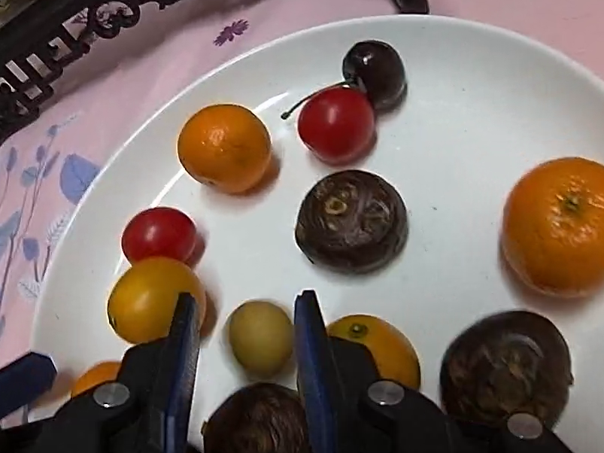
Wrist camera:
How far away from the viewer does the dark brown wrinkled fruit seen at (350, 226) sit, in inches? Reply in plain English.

The dark brown wrinkled fruit seen at (350, 226) has a depth from the camera of 6.1 in.

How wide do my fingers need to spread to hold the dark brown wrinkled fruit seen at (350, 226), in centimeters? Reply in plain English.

The dark brown wrinkled fruit seen at (350, 226) has a width of 4.0 cm.

